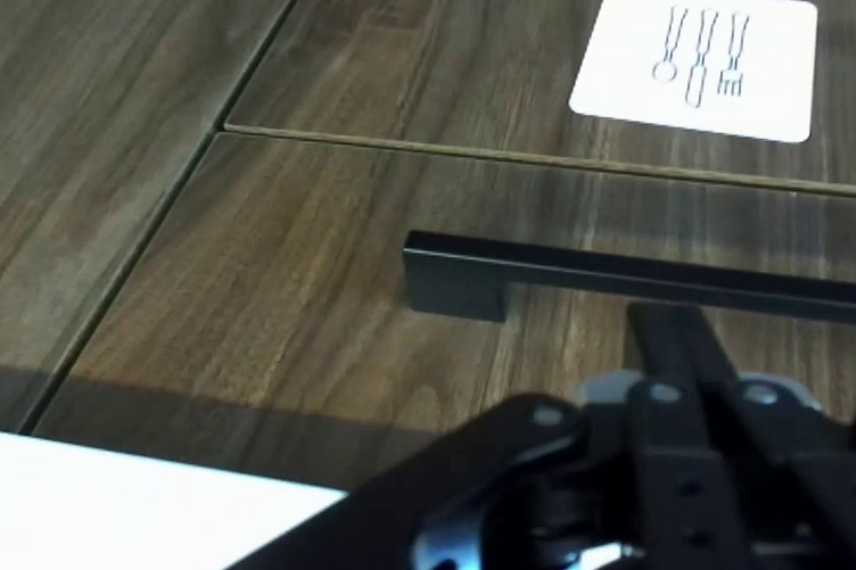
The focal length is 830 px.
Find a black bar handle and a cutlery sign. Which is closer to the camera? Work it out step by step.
Black bar handle: at (801, 291), depth ≈ 25.8 cm
Cutlery sign: at (699, 64), depth ≈ 38.0 cm
Comparison: 25.8 < 38.0
Closer to the camera: black bar handle
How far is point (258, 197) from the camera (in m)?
0.341
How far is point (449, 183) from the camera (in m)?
0.339
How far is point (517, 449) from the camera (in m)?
0.111
